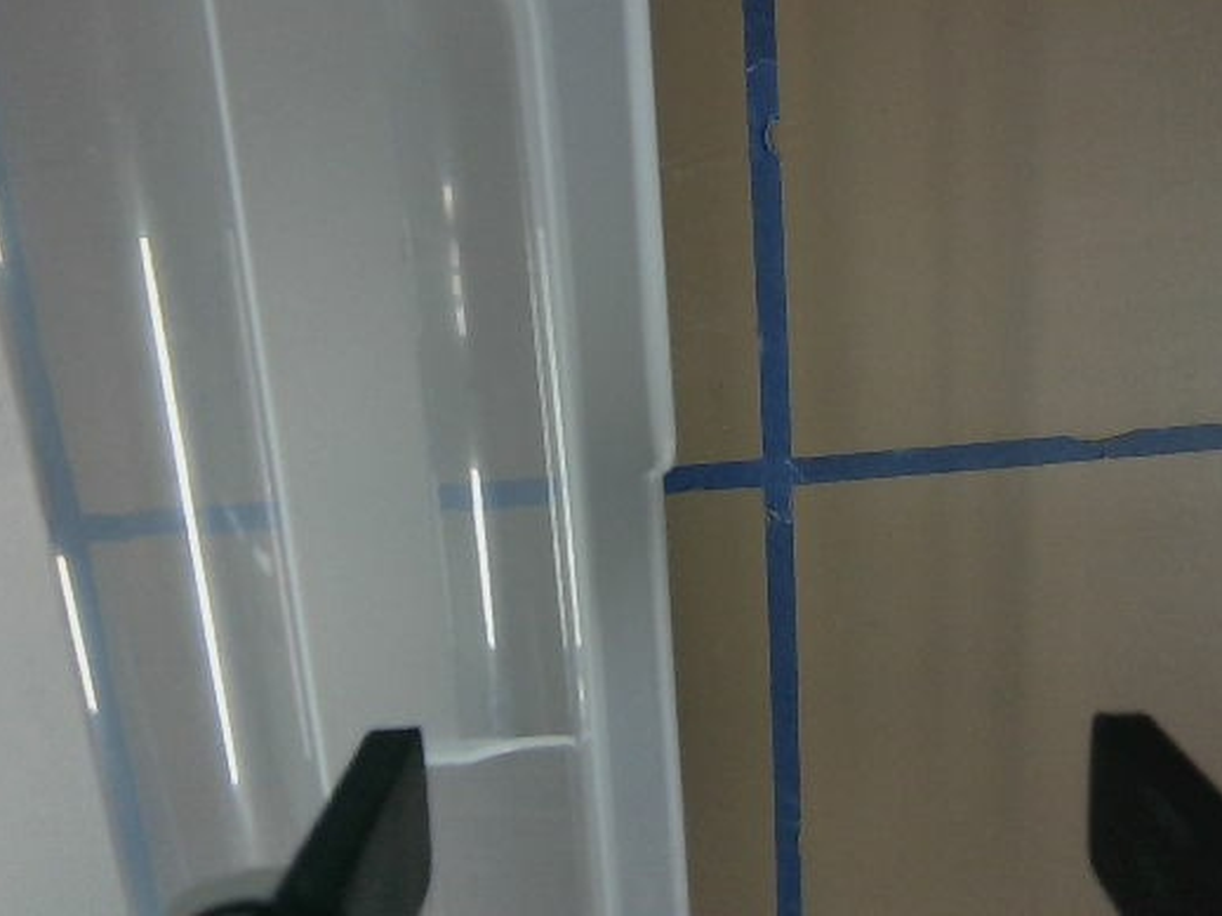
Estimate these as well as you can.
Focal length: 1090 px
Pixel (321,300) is 0.0 cm above the table.
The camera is 34.9 cm above the table.
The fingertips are 21.0 cm off the table.
